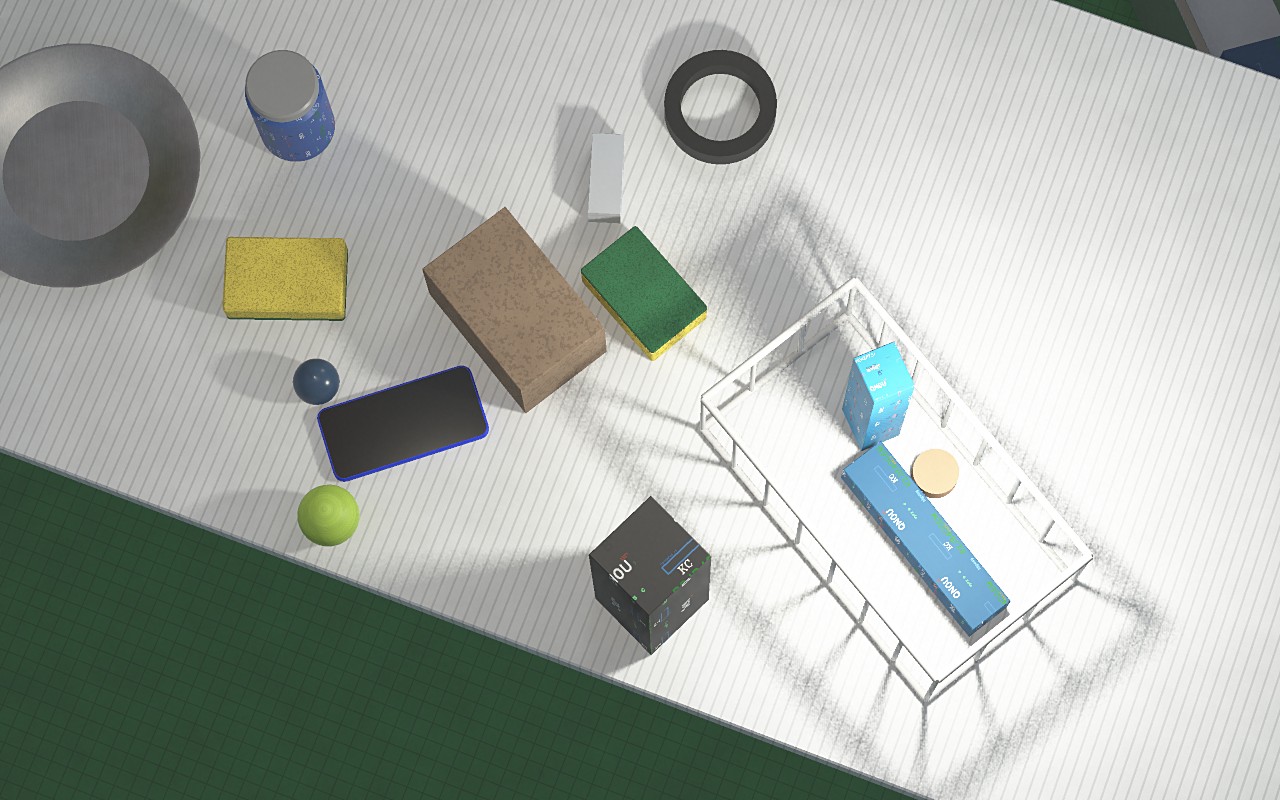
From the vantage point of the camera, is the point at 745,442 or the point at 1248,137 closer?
the point at 745,442

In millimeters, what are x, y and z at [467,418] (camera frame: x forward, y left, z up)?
(2718, 160, -17)

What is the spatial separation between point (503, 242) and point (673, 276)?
164 millimetres

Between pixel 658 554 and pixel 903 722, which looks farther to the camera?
pixel 903 722

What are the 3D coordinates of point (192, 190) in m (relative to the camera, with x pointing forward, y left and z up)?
(2.760, 0.422, 0.198)

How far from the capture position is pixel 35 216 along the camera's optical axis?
9.106 ft

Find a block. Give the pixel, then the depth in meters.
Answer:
[606, 178], 2.751 meters

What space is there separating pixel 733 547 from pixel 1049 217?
437mm

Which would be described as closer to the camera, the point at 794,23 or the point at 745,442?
the point at 745,442

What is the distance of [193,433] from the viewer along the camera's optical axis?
2.726m

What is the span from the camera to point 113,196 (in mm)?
2779

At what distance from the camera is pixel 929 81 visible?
110.28 inches

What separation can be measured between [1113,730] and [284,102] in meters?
0.946

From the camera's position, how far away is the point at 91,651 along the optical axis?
3.333m

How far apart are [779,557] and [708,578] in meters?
0.140

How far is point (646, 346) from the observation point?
2.705 metres

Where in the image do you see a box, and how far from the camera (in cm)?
[877, 395], 253.3 cm

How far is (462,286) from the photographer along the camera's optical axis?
8.755ft

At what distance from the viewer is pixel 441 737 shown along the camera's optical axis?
3.304 m
